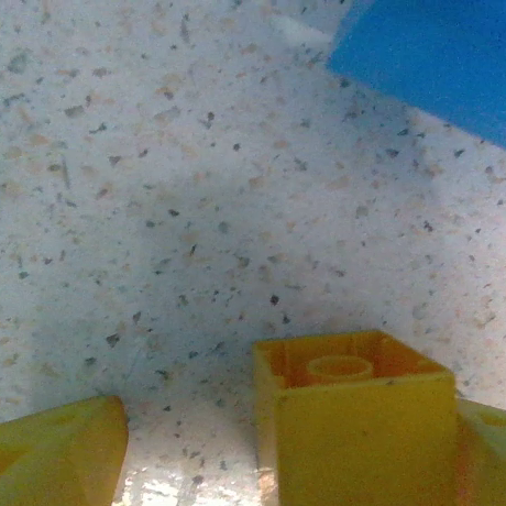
State whether the yellow lego at [358, 440] appears left or right of the gripper.
Right.
